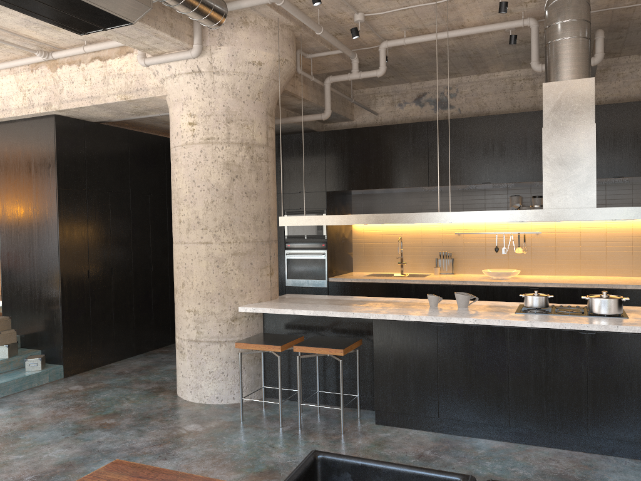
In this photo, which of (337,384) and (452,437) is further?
(337,384)

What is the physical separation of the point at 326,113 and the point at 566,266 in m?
3.89

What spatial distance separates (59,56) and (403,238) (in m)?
5.13

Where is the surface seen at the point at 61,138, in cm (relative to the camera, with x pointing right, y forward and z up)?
(-297, 637, 117)

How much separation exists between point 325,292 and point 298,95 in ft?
8.95

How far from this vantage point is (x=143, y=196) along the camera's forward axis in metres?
7.60

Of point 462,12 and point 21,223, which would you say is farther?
point 21,223

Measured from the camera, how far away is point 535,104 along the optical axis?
761cm

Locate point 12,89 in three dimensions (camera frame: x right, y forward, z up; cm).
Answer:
(-353, 636, 173)

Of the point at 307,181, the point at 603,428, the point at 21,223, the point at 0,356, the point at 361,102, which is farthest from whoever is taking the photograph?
the point at 361,102

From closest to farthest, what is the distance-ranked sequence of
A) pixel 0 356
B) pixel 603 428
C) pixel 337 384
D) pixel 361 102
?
1. pixel 603 428
2. pixel 337 384
3. pixel 0 356
4. pixel 361 102

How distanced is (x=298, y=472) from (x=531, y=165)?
551 centimetres

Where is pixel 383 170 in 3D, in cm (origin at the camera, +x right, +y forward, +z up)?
(84, 745, 95)

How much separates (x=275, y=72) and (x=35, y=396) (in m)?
4.11

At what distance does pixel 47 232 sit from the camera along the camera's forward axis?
21.0 ft

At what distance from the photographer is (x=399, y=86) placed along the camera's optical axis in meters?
8.38

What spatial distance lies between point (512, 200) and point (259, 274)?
3.94 metres

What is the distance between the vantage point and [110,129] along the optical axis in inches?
278

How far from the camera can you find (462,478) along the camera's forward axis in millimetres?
2115

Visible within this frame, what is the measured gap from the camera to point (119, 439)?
4490 mm

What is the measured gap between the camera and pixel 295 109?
777 centimetres

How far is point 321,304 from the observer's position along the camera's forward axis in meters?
5.25

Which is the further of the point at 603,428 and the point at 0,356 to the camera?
the point at 0,356
